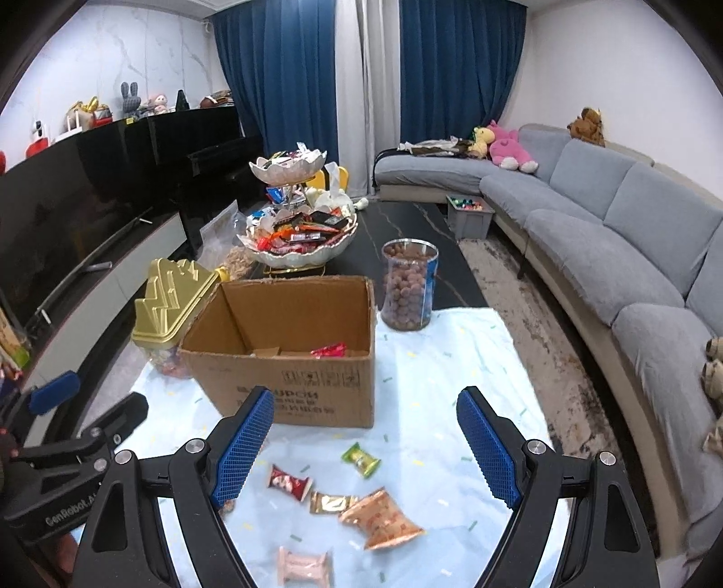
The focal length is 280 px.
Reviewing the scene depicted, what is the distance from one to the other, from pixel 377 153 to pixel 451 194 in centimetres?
100.2

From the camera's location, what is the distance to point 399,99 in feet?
6.626

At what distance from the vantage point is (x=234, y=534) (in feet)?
0.764

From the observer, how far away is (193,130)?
1524 millimetres

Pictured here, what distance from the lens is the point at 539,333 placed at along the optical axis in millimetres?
1024

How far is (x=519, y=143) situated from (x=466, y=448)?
2668mm

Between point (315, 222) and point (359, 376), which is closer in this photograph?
point (359, 376)

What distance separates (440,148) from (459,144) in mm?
234

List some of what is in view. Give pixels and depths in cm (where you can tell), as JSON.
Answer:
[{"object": "dark table", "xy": [407, 222], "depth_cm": 91.2}, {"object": "small green candy", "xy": [360, 459], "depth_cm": 31.3}, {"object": "pale cloth", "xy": [452, 362], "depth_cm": 44.2}, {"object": "orange bag", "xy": [381, 519], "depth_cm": 23.2}, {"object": "red packet", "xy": [329, 349]}]

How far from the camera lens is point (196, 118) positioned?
4.945 ft

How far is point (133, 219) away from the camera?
1.244 m

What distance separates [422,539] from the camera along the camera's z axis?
0.771 ft

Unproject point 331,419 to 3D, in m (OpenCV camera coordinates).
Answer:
(-0.044, 0.140, 0.341)

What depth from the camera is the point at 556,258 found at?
0.886 m

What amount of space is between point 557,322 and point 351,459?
1176 mm

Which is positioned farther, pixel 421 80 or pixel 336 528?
pixel 421 80

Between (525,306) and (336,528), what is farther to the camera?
(525,306)

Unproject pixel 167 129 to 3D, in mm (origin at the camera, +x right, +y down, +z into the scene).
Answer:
(-1360, -1247, 1239)
